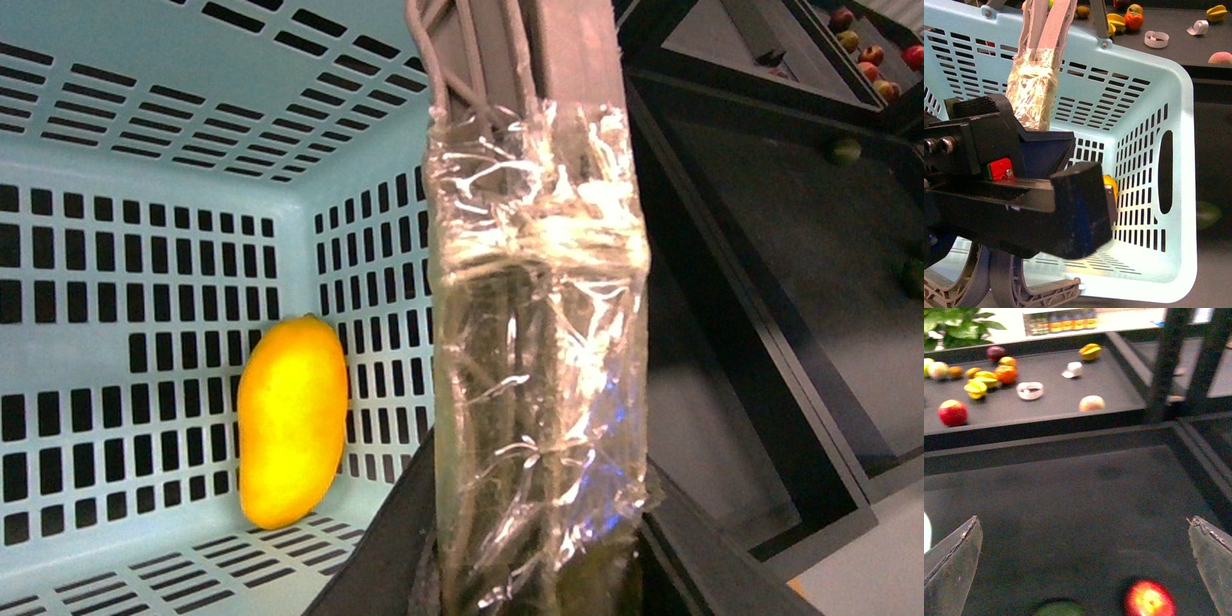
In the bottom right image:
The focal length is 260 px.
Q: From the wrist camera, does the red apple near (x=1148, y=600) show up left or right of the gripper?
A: Right, as far as I can tell.
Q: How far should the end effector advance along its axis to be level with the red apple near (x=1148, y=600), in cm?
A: Approximately 16.3 centimetres.
